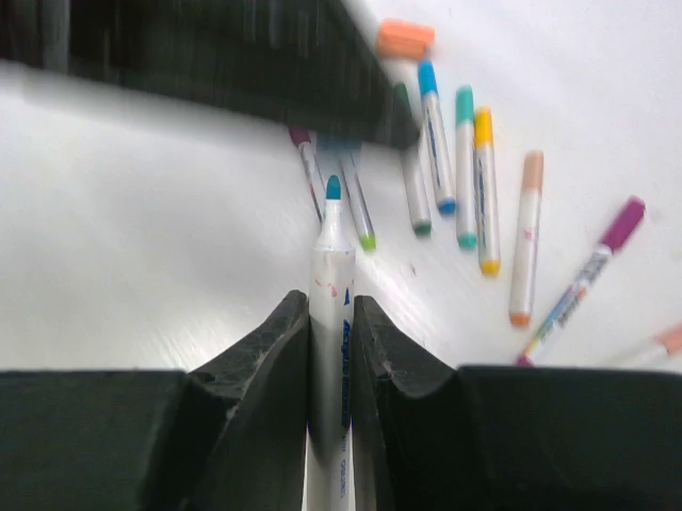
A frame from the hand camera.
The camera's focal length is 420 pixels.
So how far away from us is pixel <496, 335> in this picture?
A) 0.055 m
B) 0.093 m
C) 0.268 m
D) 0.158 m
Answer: C
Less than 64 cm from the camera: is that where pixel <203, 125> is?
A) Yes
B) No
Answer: A
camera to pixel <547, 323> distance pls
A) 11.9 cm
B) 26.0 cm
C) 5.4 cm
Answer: B
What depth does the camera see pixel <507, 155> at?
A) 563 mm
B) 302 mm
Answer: B
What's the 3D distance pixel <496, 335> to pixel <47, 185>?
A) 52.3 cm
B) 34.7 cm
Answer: B
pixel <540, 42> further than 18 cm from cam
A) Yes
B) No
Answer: A
